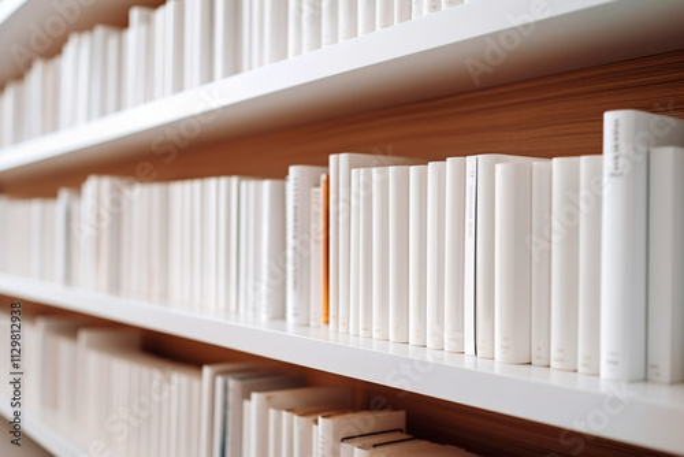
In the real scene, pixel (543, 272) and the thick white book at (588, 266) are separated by 2.4 inches, point to point.
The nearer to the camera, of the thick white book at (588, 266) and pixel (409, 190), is the thick white book at (588, 266).
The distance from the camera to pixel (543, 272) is 40.7 inches.
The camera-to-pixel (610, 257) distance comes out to 37.0 inches.
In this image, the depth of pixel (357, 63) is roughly 46.4 inches.
